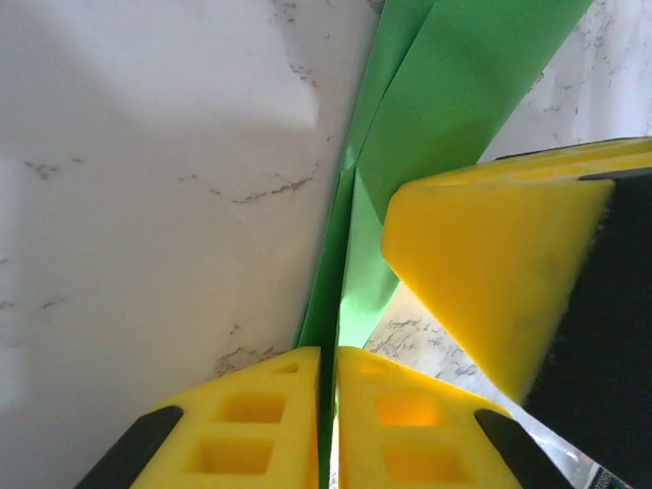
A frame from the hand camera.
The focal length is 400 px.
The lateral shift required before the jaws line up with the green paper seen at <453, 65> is 30 millimetres right.
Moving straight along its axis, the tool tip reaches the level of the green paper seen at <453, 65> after 38 millimetres.
